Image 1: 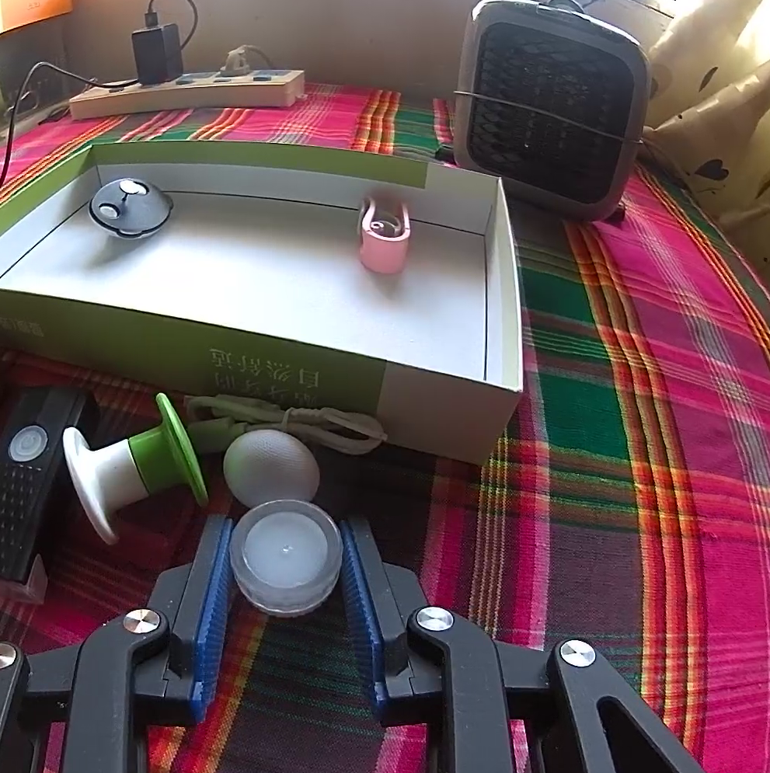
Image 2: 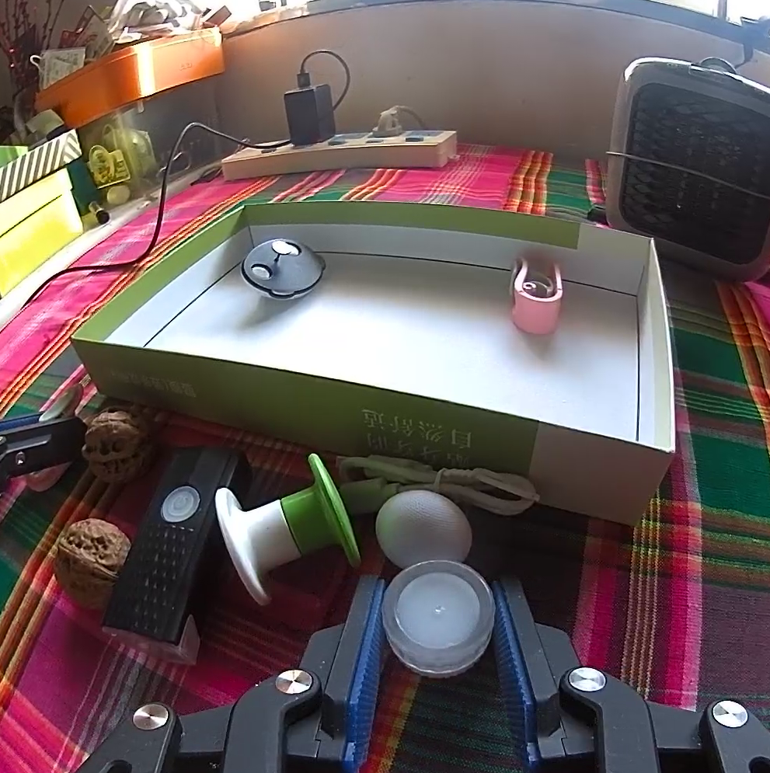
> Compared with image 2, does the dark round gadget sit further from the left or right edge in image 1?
Right.
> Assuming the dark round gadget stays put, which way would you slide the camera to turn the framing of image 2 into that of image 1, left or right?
Right.
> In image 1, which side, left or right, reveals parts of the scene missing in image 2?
Right.
